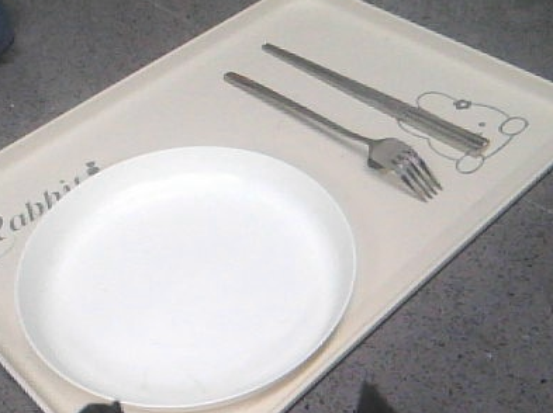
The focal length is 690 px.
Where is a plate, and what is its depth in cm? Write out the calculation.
Position in the image: (187, 276)
Opposite edges: (17, 278), (353, 278)
Apparent span = 353 - 17 = 336 px
True span ≈ 18.0 cm
Depth = focal length × true span / apparent span = 690 × 18.0 / 336 = 37.0 cm
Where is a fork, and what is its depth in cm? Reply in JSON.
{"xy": [390, 156], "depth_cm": 43.6}
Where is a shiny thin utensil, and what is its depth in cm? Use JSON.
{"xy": [438, 128], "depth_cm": 45.5}
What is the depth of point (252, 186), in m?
0.423
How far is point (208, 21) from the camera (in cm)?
56.1
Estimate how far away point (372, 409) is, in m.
0.117
